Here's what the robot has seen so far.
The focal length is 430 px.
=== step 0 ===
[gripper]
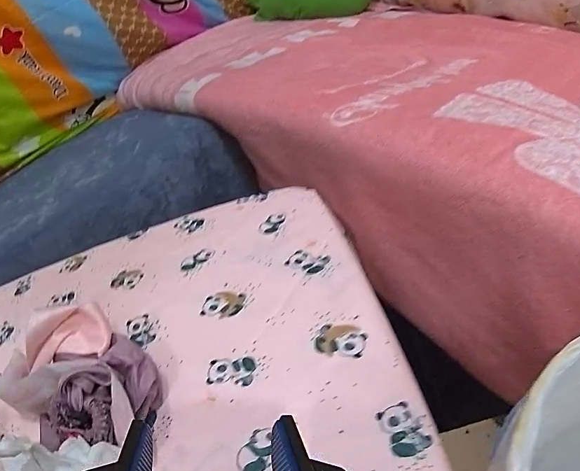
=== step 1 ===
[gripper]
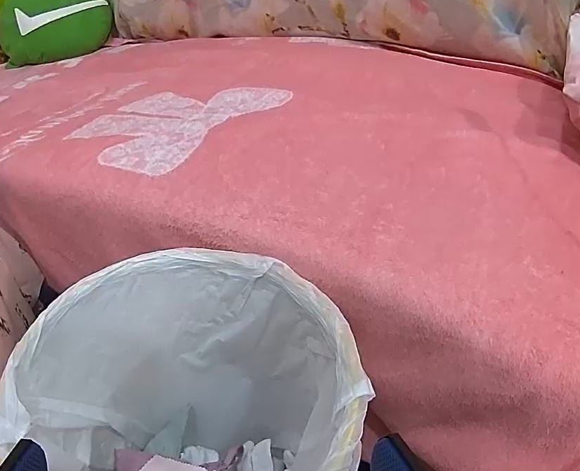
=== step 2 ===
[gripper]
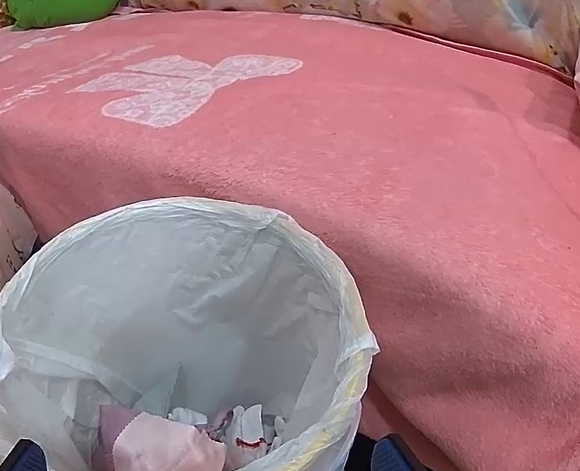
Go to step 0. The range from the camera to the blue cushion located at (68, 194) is 649 mm.
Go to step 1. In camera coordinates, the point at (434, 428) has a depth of 294 mm.
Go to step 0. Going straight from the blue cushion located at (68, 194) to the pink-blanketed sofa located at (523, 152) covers 642 mm.
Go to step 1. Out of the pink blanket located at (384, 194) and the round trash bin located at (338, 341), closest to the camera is the round trash bin.
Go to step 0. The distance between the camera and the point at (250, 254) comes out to 379 mm.
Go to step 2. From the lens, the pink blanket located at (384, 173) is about 343 mm away.
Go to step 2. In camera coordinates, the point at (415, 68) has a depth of 583 mm.
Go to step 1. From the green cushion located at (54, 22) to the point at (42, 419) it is 1179 mm.
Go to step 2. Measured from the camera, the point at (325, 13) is 896 mm away.
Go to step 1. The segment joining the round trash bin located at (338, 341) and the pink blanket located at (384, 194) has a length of 152 mm.
